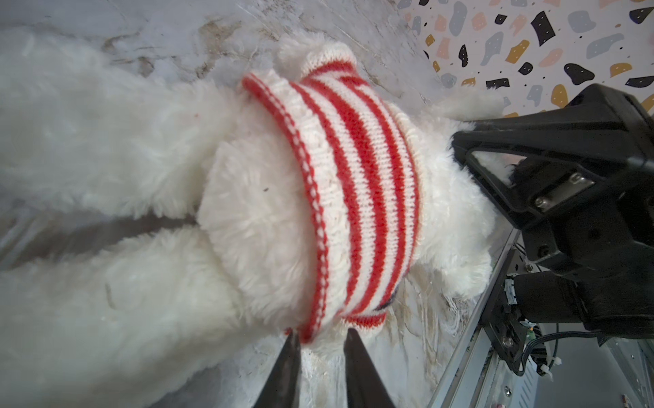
camera depth of the surface at [374, 193] = 0.091 meters
the surface at [257, 204] observed depth = 0.085 meters
range to the surface at [291, 164] = 0.085 meters
est. distance the surface at [374, 193] to the surface at [291, 164] = 0.034 meters
camera range to the surface at [206, 250] = 0.092 meters
est. distance the surface at [257, 204] to the surface at [187, 48] = 0.196 meters
camera-to-surface at [188, 41] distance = 0.201 meters
3D distance between the surface at [333, 54] and the surface at [206, 250] = 0.114 meters
